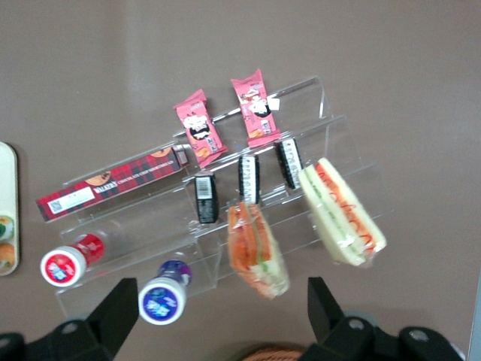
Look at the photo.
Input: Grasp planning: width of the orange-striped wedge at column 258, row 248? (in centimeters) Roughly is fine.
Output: 6
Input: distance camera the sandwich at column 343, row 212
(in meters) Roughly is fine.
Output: 0.35
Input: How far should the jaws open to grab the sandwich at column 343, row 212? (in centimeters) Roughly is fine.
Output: 7
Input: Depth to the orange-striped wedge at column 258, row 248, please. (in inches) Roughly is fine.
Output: 13
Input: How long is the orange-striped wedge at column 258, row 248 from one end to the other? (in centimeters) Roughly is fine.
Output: 14
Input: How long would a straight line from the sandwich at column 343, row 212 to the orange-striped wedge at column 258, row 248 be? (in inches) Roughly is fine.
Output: 4
